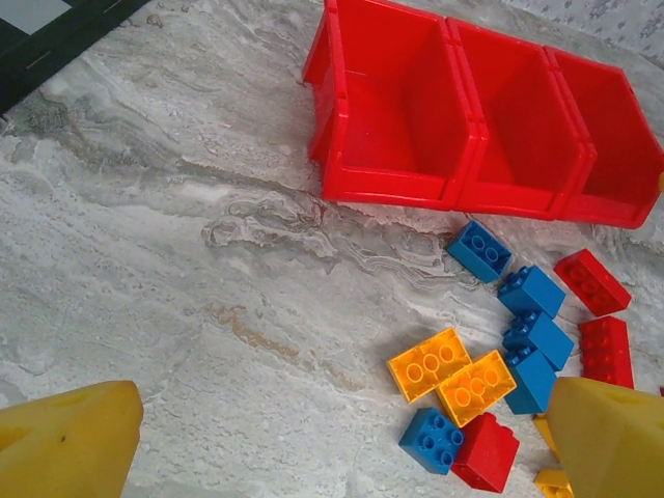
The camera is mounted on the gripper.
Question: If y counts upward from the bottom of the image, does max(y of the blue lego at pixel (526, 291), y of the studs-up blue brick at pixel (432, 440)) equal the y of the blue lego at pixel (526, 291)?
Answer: Yes.

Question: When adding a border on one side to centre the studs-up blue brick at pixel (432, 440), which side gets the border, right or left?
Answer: Right.

